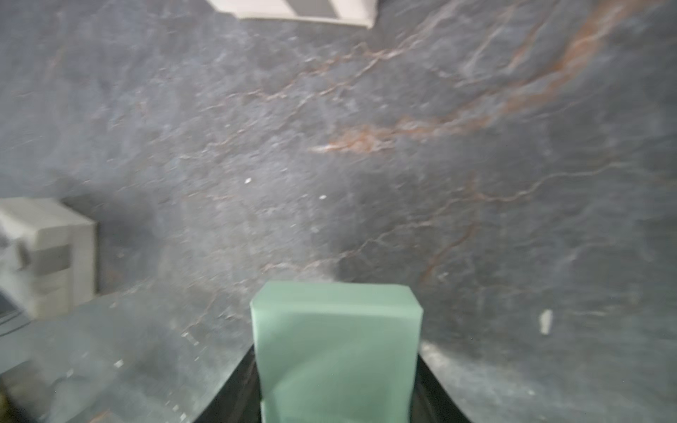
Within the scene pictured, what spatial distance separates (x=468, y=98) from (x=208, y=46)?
13.6 cm

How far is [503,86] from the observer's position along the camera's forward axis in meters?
0.083

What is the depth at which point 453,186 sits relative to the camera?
3.66 inches

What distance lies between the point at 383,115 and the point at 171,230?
15.6cm

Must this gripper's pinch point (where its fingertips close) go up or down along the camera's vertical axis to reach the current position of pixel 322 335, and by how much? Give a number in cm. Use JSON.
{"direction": "up", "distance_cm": 1.7}

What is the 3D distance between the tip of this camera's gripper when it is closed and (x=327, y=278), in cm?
3.2

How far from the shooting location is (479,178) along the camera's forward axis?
0.293ft

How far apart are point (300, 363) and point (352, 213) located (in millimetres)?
61

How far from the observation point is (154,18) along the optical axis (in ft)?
0.479

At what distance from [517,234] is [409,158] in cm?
4.7

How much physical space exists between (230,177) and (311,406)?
0.112 meters

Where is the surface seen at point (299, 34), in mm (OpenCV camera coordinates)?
(-15, -77, 110)

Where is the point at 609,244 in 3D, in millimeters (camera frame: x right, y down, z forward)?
(91, 10, 77)

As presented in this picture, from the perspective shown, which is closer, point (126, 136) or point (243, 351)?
point (243, 351)

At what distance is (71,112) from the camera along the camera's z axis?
19.8 cm

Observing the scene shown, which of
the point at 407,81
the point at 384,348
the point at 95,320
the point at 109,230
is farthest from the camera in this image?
the point at 95,320

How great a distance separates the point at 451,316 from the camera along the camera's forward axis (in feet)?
0.326

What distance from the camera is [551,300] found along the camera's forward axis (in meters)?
0.085

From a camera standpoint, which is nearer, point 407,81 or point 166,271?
point 407,81

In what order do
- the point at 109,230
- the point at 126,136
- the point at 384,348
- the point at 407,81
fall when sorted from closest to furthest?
the point at 384,348, the point at 407,81, the point at 126,136, the point at 109,230

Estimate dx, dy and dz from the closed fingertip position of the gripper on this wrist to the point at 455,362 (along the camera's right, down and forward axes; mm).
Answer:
(52, 10, 6)

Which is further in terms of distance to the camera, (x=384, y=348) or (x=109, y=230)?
(x=109, y=230)

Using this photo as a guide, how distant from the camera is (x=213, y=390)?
169 millimetres

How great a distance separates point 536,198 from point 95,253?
314 mm

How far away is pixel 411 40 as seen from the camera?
93 millimetres

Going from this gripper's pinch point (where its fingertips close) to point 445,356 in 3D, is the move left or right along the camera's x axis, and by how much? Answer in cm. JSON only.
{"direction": "right", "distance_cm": 4.8}

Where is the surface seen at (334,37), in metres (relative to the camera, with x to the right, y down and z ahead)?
(0.001, -0.071, 0.104)
